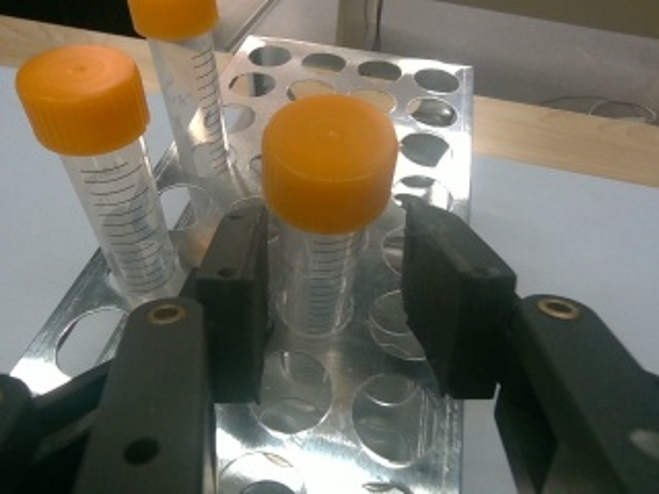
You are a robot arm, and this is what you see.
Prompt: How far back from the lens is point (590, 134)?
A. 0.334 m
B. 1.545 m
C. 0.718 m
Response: A

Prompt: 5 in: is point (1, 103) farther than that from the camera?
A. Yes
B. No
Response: A

